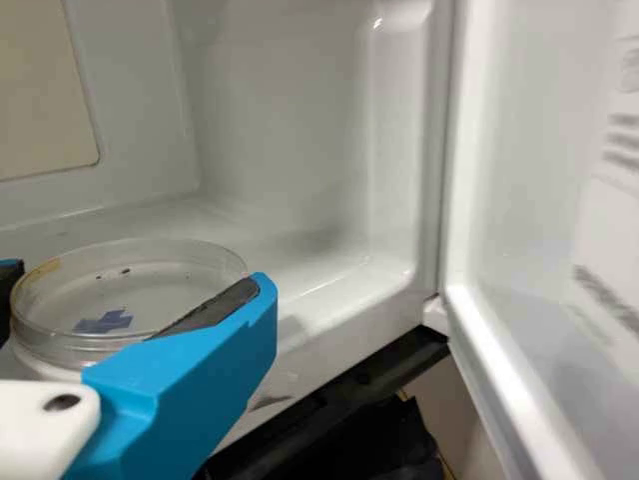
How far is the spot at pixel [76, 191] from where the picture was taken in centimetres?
roughly 38.3 cm

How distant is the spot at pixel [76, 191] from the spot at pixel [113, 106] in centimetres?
roughly 7.8 cm

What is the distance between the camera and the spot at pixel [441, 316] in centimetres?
roughly 26.0 cm

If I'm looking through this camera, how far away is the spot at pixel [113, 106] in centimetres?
roughly 37.3 cm

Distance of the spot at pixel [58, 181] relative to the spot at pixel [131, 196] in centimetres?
roughly 5.7 cm

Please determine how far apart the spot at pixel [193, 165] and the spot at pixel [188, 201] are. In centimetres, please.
roughly 3.6 cm

